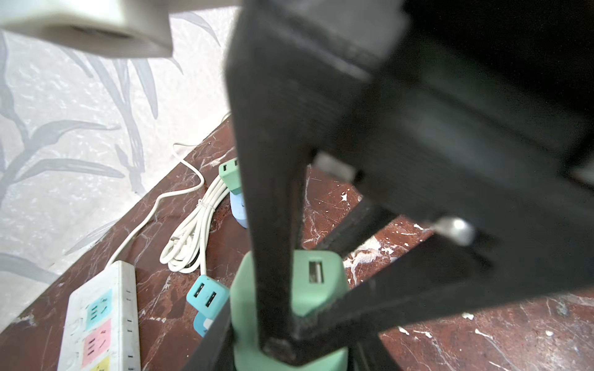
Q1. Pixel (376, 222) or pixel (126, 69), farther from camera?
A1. pixel (126, 69)

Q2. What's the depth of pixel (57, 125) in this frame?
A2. about 35.8 cm

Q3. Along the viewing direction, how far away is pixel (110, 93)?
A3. about 40.1 cm

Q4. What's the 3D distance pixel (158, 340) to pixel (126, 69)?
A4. about 45.1 cm

